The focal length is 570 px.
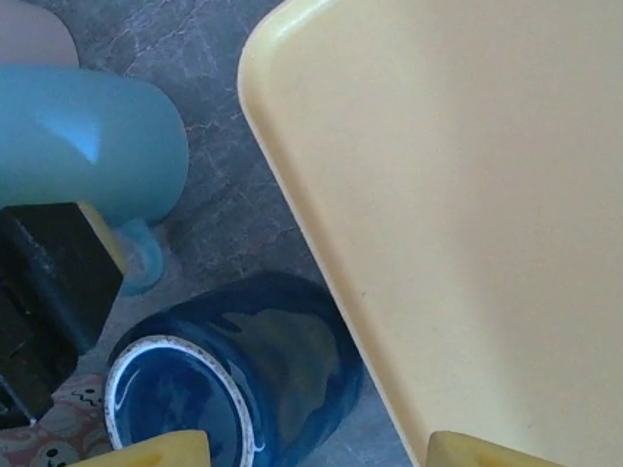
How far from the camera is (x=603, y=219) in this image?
220 millimetres

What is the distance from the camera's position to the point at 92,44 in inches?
12.69

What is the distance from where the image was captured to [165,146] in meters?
0.281

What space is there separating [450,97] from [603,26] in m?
0.062

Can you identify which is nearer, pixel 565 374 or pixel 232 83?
pixel 565 374

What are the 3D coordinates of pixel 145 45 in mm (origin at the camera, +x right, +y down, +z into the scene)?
(-89, -100, 307)

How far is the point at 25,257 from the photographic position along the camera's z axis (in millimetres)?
200

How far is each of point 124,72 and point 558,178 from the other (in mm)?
230

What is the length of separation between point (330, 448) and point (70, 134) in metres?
0.190

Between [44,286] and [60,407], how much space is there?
13.0cm

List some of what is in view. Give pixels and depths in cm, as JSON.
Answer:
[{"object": "yellow tray", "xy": [547, 161], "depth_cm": 22.7}]

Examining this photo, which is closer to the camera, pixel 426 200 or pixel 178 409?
pixel 178 409

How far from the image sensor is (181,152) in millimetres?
293

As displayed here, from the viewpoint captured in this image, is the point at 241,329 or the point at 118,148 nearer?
the point at 241,329

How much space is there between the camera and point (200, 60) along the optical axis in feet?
0.963

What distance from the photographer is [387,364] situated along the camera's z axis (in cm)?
26.2

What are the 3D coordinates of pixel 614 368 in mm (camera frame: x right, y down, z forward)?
(121, 54, 223)

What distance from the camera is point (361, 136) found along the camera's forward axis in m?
0.258
